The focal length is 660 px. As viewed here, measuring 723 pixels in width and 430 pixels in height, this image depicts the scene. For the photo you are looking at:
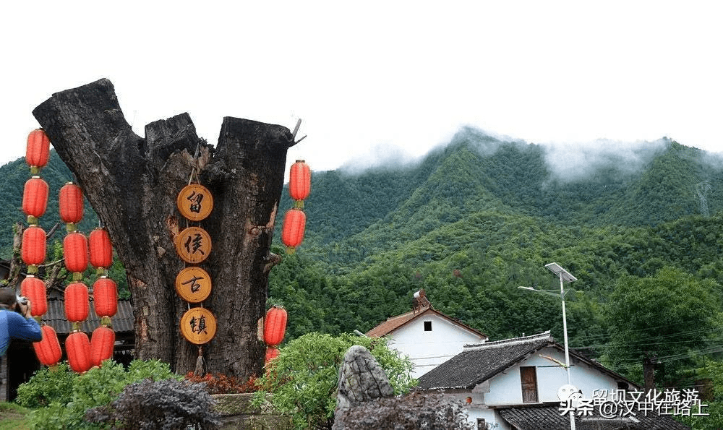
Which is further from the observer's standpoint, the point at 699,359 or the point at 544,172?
the point at 544,172

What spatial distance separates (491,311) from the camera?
3058cm

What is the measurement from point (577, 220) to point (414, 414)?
4302cm

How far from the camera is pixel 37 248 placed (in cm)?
1015

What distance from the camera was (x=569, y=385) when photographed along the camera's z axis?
12.2 m

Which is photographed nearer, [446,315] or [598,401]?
[598,401]

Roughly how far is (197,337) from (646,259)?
28.0 m

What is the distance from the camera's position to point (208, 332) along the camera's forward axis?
921cm

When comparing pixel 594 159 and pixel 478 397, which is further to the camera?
pixel 594 159

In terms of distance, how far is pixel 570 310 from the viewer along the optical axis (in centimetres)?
2877

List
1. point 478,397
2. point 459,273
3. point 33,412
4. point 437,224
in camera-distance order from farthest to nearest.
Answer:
point 437,224 → point 459,273 → point 478,397 → point 33,412

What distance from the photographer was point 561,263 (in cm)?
3203

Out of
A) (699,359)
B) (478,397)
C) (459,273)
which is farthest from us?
(459,273)

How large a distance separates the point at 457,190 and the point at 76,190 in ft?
135

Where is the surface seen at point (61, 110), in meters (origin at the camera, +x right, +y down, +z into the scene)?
(-4.29, -1.50, 9.41)

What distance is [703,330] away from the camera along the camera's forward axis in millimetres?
25016

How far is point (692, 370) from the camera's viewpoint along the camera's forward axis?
23078 mm

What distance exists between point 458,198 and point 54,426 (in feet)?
143

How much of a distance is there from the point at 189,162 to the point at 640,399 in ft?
43.1

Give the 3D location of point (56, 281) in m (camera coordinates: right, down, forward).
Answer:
(-6.42, 1.40, 13.85)

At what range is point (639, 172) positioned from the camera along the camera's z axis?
52.5 metres

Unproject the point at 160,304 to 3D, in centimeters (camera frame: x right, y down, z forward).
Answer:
(-283, 126, 929)

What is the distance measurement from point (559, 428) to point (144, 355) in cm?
1061
